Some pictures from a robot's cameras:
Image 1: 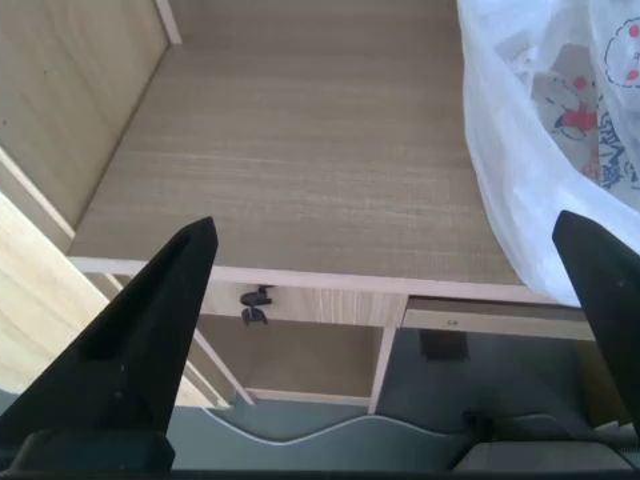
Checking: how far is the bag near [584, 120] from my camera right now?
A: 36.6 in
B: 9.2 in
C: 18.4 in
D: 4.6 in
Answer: C
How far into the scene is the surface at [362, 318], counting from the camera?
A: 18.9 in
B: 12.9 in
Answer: A
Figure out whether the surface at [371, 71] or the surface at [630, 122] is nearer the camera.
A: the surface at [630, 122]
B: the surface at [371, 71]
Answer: A
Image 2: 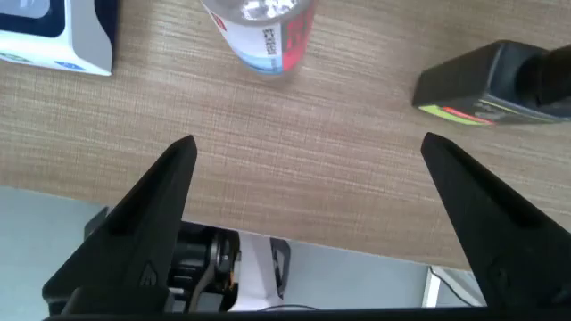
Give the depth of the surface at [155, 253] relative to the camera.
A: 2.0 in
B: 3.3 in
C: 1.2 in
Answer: B
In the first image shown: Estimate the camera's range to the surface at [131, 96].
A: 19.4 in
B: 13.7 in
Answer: A
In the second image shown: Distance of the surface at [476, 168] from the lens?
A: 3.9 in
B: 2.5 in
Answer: A
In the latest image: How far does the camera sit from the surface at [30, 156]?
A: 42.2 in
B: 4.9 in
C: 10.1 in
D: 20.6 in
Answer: C
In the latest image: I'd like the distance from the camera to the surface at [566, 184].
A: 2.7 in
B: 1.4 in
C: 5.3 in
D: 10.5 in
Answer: D
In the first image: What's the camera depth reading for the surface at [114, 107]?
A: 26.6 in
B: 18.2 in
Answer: B
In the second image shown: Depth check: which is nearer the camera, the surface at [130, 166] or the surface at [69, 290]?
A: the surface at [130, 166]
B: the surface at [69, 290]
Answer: B
